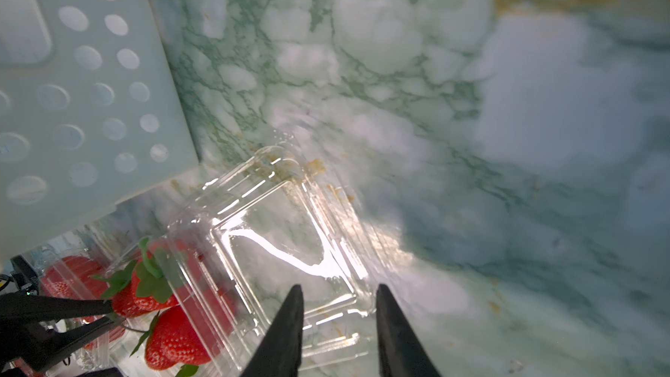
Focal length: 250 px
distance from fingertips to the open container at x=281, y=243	4.8 cm
